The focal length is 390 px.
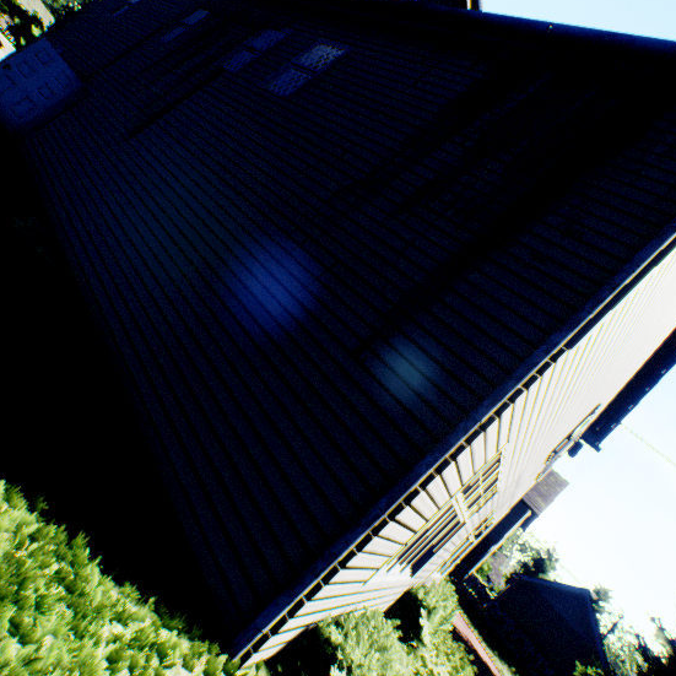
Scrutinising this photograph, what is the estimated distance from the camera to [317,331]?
13.5ft

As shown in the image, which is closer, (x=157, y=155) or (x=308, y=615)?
(x=308, y=615)

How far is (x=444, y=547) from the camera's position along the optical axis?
6.67 meters

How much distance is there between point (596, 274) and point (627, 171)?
1.36m

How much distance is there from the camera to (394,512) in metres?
3.03

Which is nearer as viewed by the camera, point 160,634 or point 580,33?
point 160,634

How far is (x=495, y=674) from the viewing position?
53.1 ft

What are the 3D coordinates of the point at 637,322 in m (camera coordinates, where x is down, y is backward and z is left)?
(-0.20, -4.74, -3.70)

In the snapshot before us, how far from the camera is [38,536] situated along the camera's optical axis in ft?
7.14

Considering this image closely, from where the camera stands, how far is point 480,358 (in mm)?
3413

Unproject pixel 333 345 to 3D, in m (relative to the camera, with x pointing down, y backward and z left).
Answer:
(0.07, -3.97, 0.05)

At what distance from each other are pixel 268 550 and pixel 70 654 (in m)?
1.57

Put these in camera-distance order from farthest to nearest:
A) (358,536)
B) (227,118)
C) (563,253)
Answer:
(227,118), (563,253), (358,536)

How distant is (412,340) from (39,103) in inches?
481

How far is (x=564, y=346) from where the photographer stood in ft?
10.6

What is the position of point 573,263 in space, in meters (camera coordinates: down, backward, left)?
(-0.70, -3.58, -2.19)

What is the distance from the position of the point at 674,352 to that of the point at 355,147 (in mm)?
9781

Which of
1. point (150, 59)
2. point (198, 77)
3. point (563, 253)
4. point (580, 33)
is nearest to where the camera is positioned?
point (563, 253)

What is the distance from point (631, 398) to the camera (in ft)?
35.5

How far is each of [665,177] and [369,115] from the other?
3826mm

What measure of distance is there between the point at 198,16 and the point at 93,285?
9.76 metres

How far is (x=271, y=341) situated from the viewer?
424 centimetres

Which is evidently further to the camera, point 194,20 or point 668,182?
point 194,20
